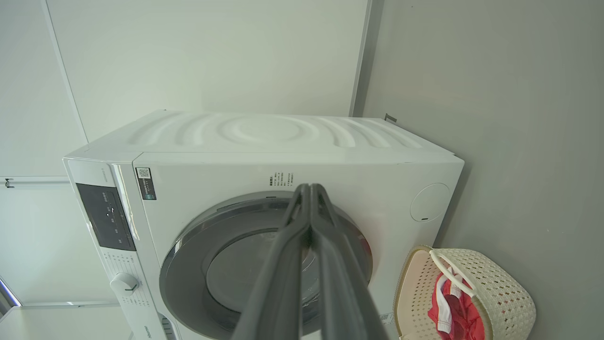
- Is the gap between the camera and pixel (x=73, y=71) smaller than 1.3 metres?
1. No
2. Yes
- 2.
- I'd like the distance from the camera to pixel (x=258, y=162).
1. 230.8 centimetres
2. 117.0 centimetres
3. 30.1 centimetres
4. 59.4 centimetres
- 3.
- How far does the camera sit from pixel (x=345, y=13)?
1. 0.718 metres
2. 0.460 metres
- 1.
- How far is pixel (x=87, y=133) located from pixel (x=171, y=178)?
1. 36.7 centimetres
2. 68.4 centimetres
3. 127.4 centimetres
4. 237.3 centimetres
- 2.
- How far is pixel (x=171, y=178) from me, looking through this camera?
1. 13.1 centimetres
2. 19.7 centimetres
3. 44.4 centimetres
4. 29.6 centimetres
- 4.
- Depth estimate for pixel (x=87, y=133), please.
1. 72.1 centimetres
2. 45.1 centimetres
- 1.
